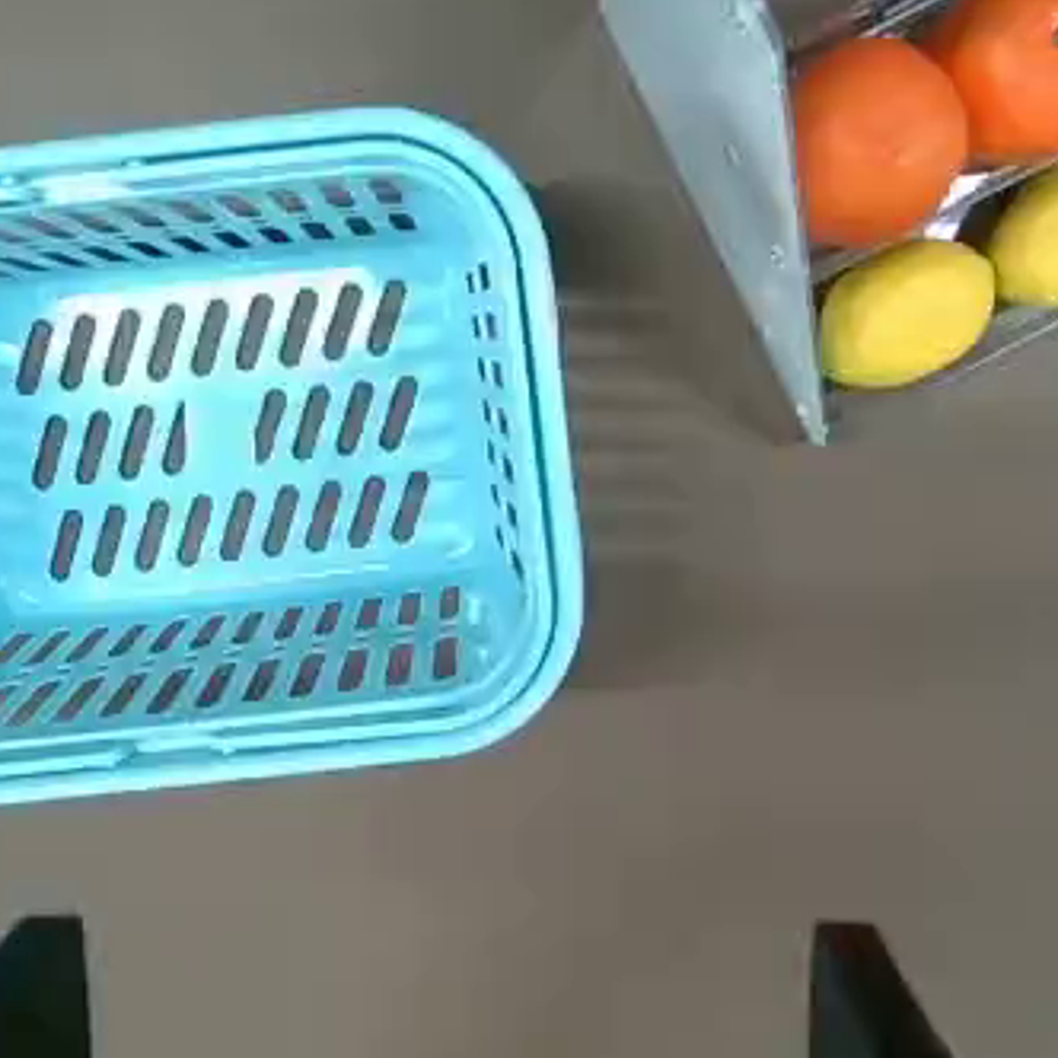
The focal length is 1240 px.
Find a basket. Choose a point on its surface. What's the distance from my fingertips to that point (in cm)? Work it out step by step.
Where the fingertips would meet: at (456, 941), depth: about 15.6 cm
Basket: at (119, 772), depth: about 45.6 cm
Ahead = object depth - fingertip depth = 45.6 - 15.6 = 30.0 cm
Right of the fingertips: about -14.0 cm
Down from the fingertips: about 3.5 cm
Distance = sqrt(ahead^2 + right^2 + down^2) = sqrt(30.0^2 + (-14.0)^2 + 3.5^2) = 33.3 cm
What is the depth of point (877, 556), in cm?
63.2
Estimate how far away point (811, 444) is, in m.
0.621
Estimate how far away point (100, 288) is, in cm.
60.2
